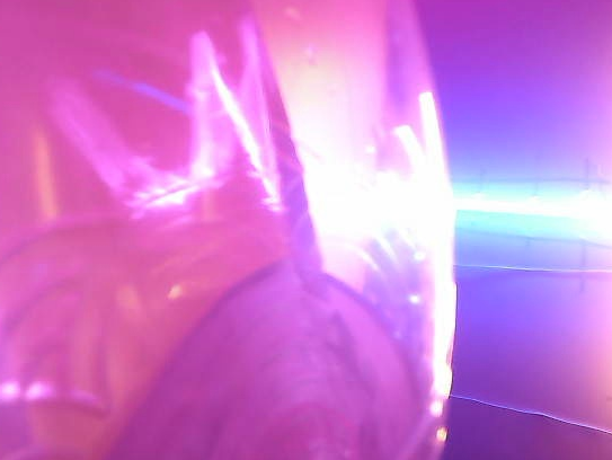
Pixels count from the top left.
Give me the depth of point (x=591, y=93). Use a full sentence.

The distance from the camera to point (x=591, y=93) is 1556 mm.

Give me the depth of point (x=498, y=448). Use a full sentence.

The distance from the camera to point (x=498, y=448) is 1561 mm.

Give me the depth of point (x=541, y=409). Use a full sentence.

The distance from the camera to point (x=541, y=409) is 1533 mm.

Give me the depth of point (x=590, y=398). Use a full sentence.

The distance from the camera to point (x=590, y=398) is 1492 mm.

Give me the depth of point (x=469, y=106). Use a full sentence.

The distance from the camera to point (x=469, y=106) is 1673 mm.

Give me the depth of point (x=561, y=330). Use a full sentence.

The distance from the camera to point (x=561, y=330) is 1538 mm.

